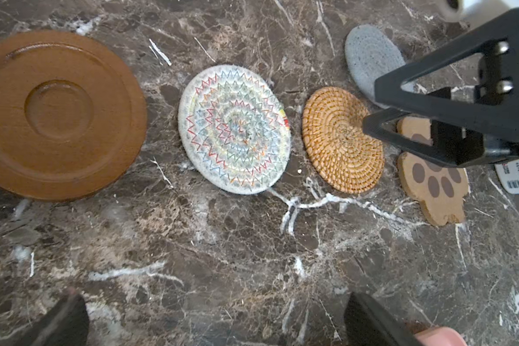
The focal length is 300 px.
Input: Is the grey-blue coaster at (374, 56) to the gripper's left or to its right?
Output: Confirmed: right.
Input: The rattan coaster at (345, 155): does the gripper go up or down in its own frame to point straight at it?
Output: For pointing at the rattan coaster at (345, 155), the required vertical shift in the gripper's own frame is down.
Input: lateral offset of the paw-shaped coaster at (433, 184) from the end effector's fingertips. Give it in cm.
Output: 25.0 cm to the right.
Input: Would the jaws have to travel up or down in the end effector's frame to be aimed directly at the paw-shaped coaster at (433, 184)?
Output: In gripper coordinates, pointing straight at the paw-shaped coaster at (433, 184) requires the gripper to move down.
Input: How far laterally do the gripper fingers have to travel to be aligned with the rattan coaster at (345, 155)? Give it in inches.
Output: 5.1 in to the right to line up with the rattan coaster at (345, 155).
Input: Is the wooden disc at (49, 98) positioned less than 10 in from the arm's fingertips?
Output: yes
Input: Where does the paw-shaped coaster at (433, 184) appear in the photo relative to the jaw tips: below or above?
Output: The paw-shaped coaster at (433, 184) appears above the jaw tips in the photo.
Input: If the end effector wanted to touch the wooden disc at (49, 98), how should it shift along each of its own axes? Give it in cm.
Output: In the end effector's frame, the offset from the fingertips to the wooden disc at (49, 98) is 10.8 cm to the left, 2.6 cm up and 12.6 cm forward.
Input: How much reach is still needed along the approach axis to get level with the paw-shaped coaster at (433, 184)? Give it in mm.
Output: The paw-shaped coaster at (433, 184) is 218 mm ahead.
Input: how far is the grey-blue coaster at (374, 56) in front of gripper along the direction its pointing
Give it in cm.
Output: Something like 30.3 cm.
